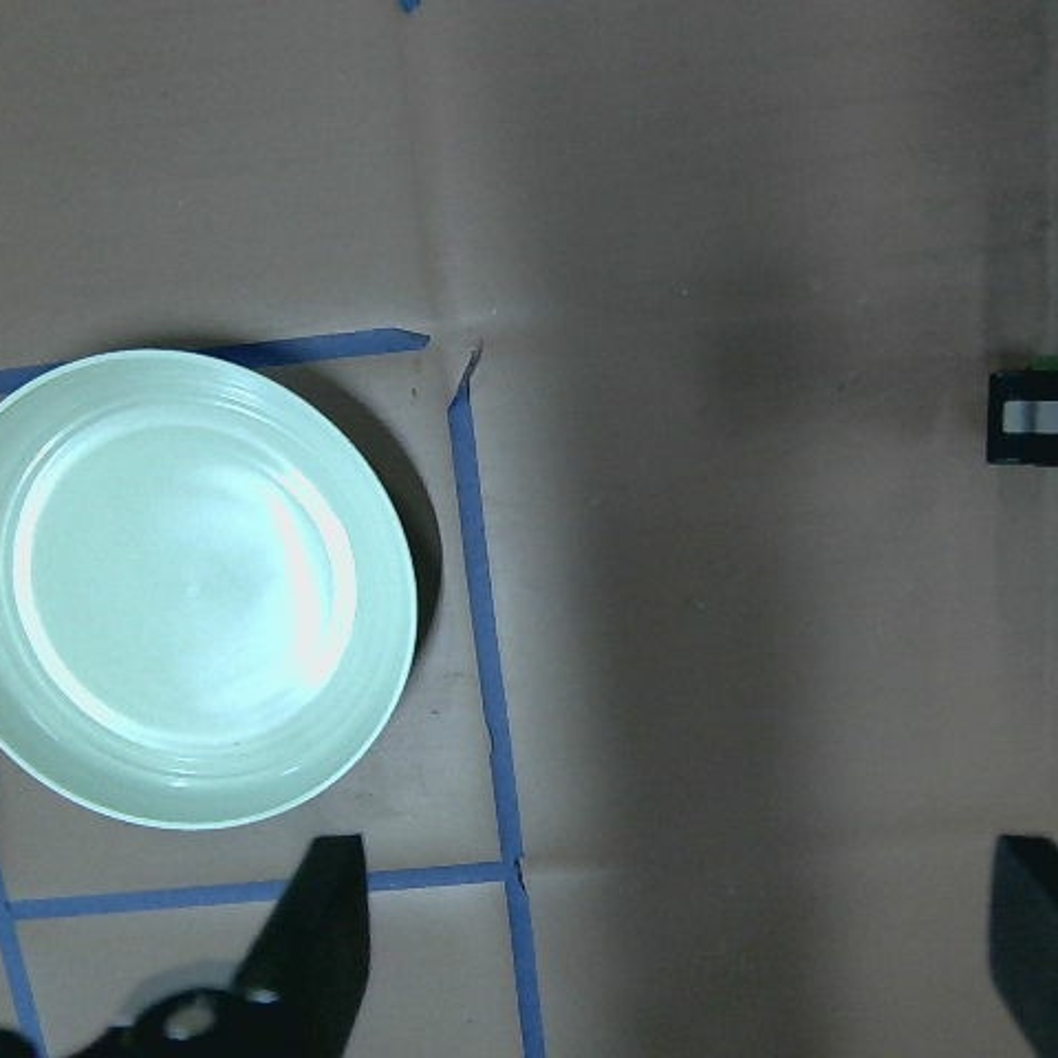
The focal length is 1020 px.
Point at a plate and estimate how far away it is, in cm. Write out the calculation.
Pixel: (173, 574)
Edge pixels: (170, 351), (170, 827)
Size in pixels = 827 − 351 = 476 px
Real size ≈ 19.9 cm
Distance from the camera = focal length × real size / size in pixels = 1020 × 19.9 / 476 = 42.6 cm
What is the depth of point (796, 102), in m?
0.39
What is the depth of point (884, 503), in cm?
42.0
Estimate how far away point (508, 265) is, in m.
0.40
